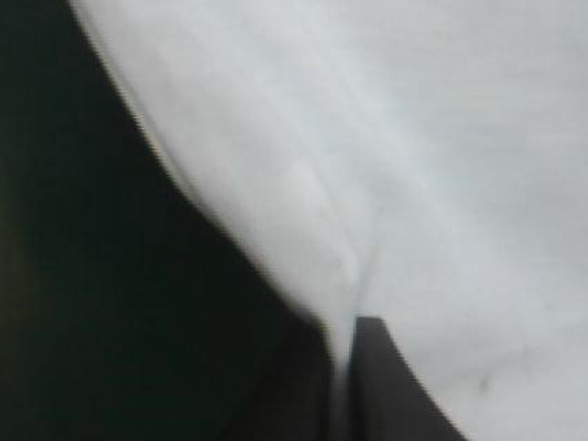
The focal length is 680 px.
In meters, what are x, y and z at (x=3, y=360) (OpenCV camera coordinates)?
(-0.061, 0.030, 0.151)

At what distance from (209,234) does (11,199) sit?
4.0 centimetres

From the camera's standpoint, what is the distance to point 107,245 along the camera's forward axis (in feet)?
0.49

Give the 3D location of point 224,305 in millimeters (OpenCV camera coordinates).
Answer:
(-15, 19, 154)

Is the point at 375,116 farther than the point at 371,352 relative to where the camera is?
Yes

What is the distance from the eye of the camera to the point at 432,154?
0.15m

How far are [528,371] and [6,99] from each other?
0.430 feet

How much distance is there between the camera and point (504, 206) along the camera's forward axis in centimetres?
15.4

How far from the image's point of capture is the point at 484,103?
146mm

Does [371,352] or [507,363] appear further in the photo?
[507,363]

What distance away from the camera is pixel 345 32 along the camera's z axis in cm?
13.9

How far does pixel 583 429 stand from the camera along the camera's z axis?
0.555 ft

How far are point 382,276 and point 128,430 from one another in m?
0.07

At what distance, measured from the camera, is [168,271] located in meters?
0.15

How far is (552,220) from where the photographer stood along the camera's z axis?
0.16 m

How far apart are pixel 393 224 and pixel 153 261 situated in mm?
53

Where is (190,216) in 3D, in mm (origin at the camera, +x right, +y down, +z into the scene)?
(-22, -1, 148)

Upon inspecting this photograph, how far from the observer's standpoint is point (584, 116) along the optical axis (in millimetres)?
151

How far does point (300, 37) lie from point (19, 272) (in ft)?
0.25

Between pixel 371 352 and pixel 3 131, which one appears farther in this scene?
pixel 3 131

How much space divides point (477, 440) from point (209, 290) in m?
0.07
